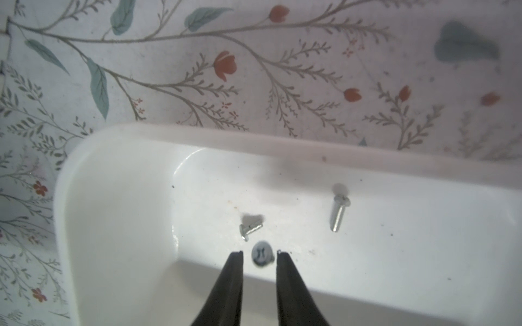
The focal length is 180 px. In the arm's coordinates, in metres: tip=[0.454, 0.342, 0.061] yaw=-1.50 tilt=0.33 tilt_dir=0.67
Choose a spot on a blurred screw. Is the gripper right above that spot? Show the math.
Blurred screw: at (263, 257)
Going straight down, the gripper lands at: (269, 224)
Offset right in the picture ≈ -0.005 m
Offset up in the picture ≈ -0.027 m
Picture right, in the arm's axes = (cos(yaw), sin(yaw)) = (cos(-1.50), sin(-1.50)) = (0.071, -0.997)
Picture up, in the arm's axes = (-sin(yaw), cos(yaw)) = (0.997, 0.071)
Move = offset right * picture right + offset up * picture up = -0.005 * (0.071, -0.997) + (-0.027) * (0.997, 0.071) = (-0.027, 0.003) m
Goal = tip + move = (0.454, 0.342) + (-0.027, 0.003) = (0.427, 0.345) m
Distance to move = sqrt((-0.027)^2 + 0.003^2) = 0.027 m
Lined up (within 0.02 m)? 0.027 >= 0.02, so no
